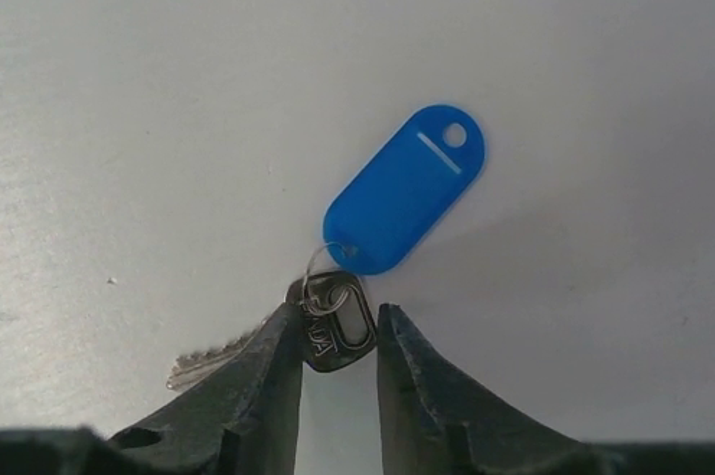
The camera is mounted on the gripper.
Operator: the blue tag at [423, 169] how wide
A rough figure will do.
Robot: around 23 millimetres
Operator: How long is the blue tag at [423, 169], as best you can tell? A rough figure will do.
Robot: around 50 millimetres
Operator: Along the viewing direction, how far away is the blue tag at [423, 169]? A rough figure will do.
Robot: around 154 millimetres
